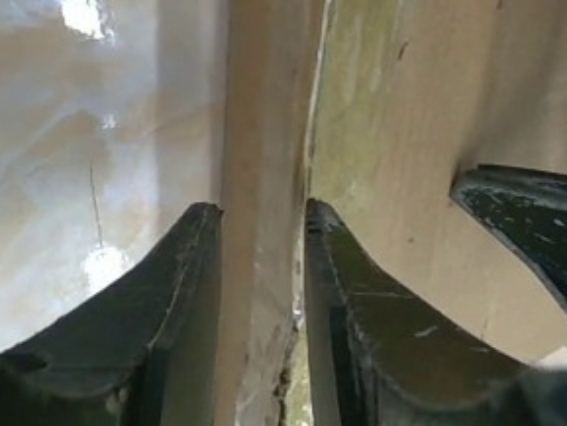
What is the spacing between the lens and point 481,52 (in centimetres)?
16.7

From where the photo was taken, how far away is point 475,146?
0.608 feet

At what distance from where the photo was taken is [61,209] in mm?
157

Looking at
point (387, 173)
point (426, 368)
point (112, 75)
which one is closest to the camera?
point (426, 368)

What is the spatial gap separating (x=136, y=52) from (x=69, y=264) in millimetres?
49

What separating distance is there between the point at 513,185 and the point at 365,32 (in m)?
0.062

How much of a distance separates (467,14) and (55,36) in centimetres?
8.3

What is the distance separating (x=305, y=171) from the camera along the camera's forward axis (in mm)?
151

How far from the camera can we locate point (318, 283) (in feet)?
0.339

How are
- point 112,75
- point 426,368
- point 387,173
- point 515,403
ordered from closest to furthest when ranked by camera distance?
point 515,403 < point 426,368 < point 112,75 < point 387,173

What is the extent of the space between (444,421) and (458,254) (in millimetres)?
166

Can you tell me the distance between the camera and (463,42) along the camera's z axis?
0.161 meters

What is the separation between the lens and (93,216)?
16.3cm

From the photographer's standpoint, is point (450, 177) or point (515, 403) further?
point (450, 177)

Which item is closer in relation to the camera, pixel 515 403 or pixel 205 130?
pixel 515 403

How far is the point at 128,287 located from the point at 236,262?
0.269ft

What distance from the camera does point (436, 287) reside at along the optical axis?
0.206 meters

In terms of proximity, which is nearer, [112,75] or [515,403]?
[515,403]

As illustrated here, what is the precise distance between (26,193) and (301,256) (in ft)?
0.187

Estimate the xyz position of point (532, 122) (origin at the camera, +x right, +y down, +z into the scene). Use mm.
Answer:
(63, -23, 193)

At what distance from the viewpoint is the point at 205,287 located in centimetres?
11.0

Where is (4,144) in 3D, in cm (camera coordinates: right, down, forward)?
(-5.2, -1.3, 14.2)

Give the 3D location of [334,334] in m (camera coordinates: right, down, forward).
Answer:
(0.006, 0.014, 0.091)
